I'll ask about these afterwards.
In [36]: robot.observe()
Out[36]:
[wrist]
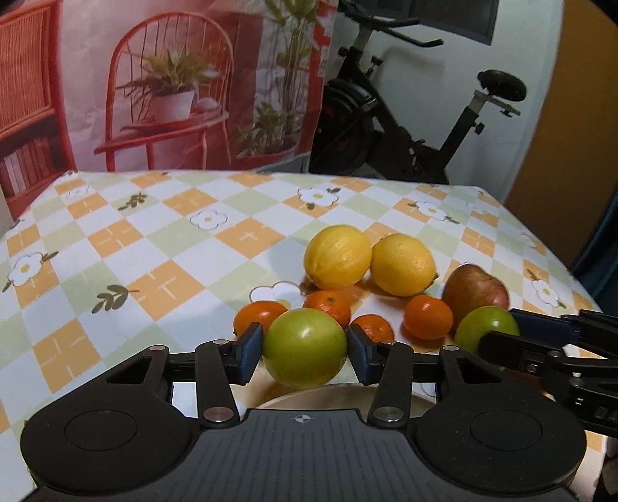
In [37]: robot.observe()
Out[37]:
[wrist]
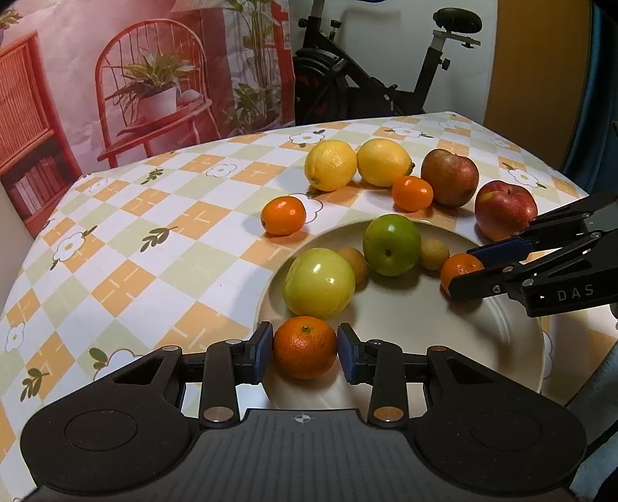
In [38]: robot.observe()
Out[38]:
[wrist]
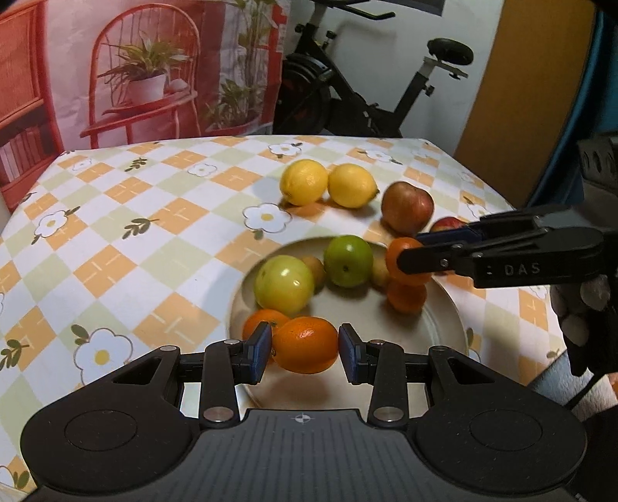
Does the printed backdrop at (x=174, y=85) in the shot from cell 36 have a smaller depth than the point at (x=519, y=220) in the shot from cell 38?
No.
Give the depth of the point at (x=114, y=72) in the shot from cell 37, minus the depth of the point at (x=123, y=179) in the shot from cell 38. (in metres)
0.179 m.
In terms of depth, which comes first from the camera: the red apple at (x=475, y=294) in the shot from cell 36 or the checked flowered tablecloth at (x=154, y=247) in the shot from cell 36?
The red apple.
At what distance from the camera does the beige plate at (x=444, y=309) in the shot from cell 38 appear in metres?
0.242 m.
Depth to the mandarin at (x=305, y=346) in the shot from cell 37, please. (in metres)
0.143 m.
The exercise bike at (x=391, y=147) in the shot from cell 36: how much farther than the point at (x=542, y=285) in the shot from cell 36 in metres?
0.864 m.
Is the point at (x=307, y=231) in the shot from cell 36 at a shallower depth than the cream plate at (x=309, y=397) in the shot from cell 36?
No.
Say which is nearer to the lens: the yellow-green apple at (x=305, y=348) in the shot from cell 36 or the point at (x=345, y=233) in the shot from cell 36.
The yellow-green apple at (x=305, y=348) in the shot from cell 36.
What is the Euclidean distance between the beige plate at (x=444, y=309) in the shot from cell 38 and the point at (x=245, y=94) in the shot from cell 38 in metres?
1.208 m.
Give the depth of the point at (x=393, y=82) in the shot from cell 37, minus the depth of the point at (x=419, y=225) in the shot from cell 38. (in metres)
0.932 m.
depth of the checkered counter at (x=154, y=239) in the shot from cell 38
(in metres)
0.285 m.
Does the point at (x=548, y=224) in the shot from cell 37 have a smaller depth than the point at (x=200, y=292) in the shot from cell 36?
Yes.
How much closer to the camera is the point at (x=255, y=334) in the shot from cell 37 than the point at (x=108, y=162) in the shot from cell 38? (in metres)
0.265 m.
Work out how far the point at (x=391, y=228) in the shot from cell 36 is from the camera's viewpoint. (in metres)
0.363 m.
